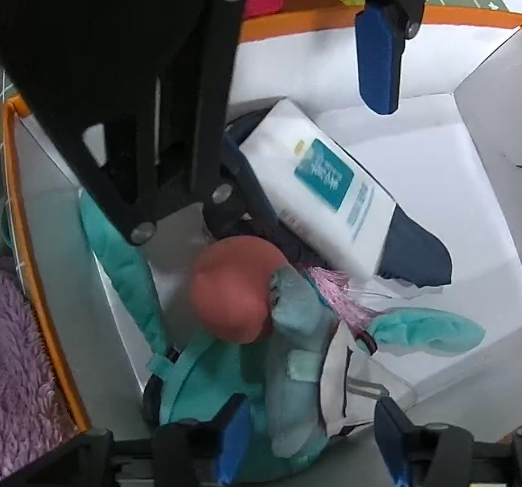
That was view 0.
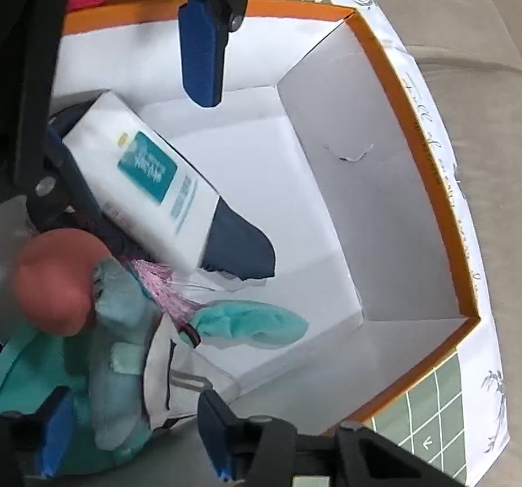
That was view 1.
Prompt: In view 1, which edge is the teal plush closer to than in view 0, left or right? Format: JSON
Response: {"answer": "left"}

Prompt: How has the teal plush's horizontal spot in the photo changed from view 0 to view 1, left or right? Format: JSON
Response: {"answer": "left"}

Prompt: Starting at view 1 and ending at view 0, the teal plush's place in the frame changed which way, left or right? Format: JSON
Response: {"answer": "right"}

